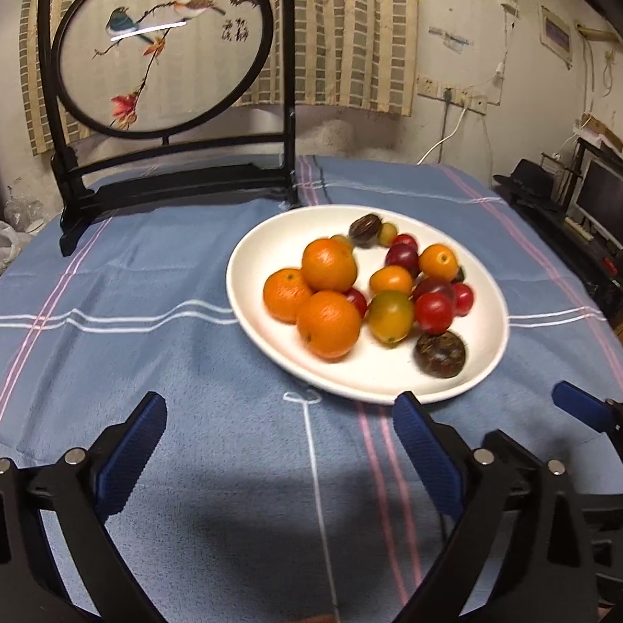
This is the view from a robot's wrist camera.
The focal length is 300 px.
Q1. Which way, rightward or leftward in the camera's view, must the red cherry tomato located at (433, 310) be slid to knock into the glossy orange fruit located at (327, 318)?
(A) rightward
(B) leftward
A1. B

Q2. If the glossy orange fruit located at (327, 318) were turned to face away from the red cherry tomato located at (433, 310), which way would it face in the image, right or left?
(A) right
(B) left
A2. B

